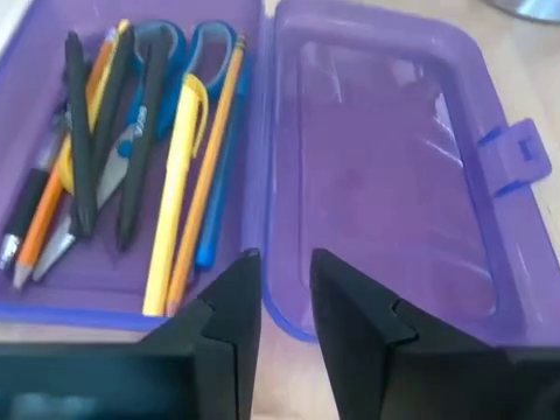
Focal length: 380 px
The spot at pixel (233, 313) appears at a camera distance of seven centimetres.
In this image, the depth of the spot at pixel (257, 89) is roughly twenty-three centimetres.
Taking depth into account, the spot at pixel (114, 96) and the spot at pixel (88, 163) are five centimetres apart.
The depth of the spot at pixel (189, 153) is nineteen centimetres.
